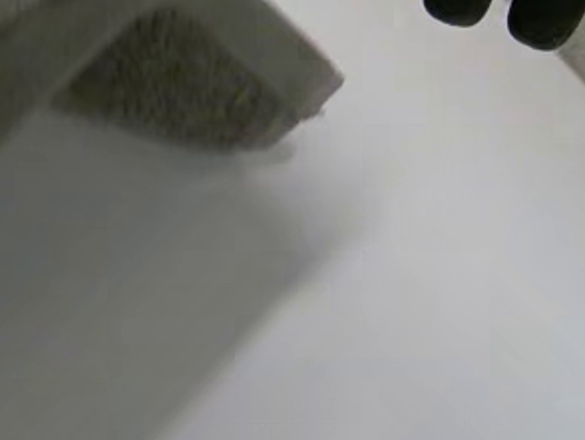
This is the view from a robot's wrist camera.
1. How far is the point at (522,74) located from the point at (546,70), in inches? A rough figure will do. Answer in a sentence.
The point at (522,74) and the point at (546,70) are 1 in apart.
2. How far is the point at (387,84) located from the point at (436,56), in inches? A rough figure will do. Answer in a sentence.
The point at (387,84) and the point at (436,56) are 2 in apart.
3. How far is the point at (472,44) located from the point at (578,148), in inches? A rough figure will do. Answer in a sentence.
The point at (472,44) and the point at (578,148) are 4 in apart.
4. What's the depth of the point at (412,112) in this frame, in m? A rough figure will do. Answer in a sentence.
The point at (412,112) appears at a camera distance of 0.42 m.
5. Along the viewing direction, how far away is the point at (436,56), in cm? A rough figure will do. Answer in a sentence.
The point at (436,56) sits 46 cm from the camera.
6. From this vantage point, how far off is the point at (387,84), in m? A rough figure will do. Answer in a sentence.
From the lens, the point at (387,84) is about 0.42 m away.
